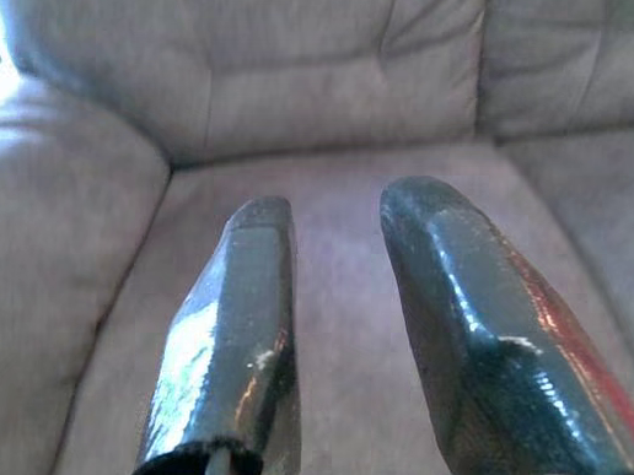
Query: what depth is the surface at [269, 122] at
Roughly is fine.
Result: Close to 66 centimeters.
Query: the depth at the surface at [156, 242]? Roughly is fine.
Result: 56 centimeters from the camera.
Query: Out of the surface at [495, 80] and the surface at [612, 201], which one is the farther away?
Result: My answer is the surface at [495, 80].
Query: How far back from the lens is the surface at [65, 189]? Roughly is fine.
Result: I'd estimate 51 centimeters.
